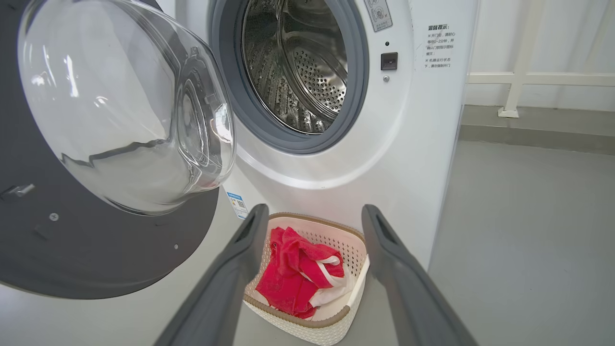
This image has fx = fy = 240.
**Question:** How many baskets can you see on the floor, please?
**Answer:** There is one basket on the floor.

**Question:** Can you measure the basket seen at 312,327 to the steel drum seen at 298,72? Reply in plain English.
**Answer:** Estimated: 670 mm.

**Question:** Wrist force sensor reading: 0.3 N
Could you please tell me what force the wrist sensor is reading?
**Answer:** It reads 0.3 N.

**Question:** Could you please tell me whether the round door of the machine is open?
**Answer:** Yes, the round door is open.

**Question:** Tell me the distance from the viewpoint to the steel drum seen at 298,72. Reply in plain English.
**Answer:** I'd estimate 743 mm.

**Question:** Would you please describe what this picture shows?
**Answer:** A gripper's two dark fingers point toward a basket of red and white cloth on a grey floor, in front of a white front-loading washing machine.

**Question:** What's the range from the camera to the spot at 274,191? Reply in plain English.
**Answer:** The spot at 274,191 sits about 603 mm away.

